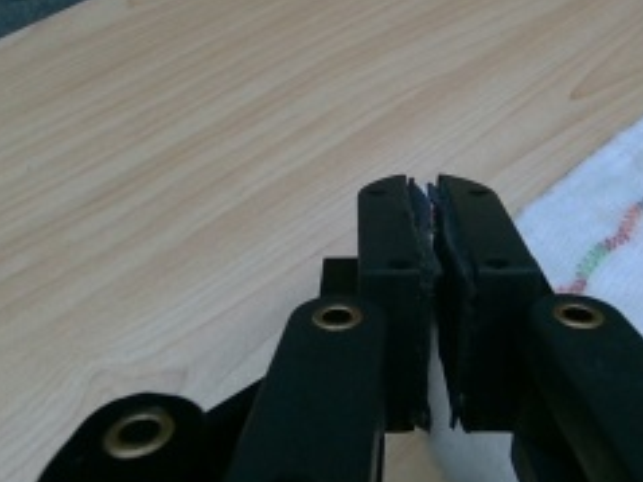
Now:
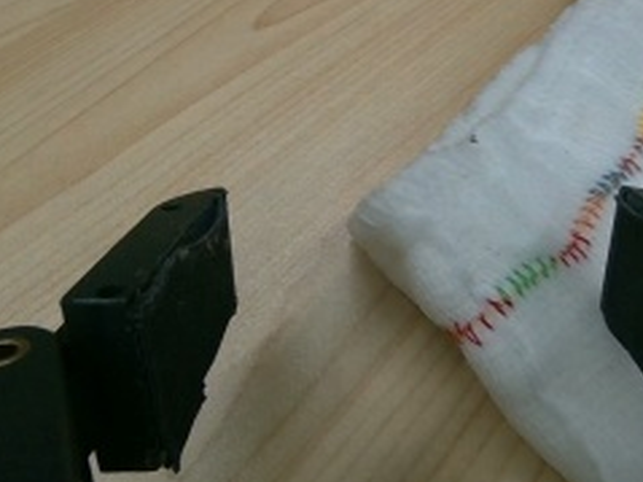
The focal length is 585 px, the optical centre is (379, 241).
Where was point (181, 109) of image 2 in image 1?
[532, 148]
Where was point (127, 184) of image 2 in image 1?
[507, 193]
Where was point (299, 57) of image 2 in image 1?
[605, 120]
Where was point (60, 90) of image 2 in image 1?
[449, 130]
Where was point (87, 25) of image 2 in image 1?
[457, 90]
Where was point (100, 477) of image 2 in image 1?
hidden
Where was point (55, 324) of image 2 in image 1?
hidden
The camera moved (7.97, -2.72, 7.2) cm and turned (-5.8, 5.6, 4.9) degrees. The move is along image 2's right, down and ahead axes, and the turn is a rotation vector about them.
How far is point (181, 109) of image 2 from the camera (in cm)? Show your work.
In image 1: (532, 148)
Lens distortion: small
Corrected for the turn = (532, 148) rotated by (5.8, -5.6, -4.9) degrees = (464, 78)
Shift in x = 464 - 181 = 283 px
Pixels from centre = 464 - 379 = 85 px
Depth = (focal length × move right - pixels from centre × move ahead) / shift = (585 × 7.97 - 85 × 7.2) / 283 = (4662.45 - 612) / 283 = 4050.45 / 283 = 14.3 cm
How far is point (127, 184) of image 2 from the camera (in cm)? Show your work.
In image 1: (507, 193)
Lens distortion: small
Corrected for the turn = (507, 193) rotated by (5.8, -5.6, -4.9) degrees = (443, 126)
Shift in x = 443 - 127 = 316 px
Pixels from centre = 443 - 379 = 64 px
Depth = (focal length × move right - pixels from centre × move ahead) / shift = (585 × 7.97 - 64 × 7.2) / 316 = (4662.45 - 460.8) / 316 = 4201.65 / 316 = 13.3 cm
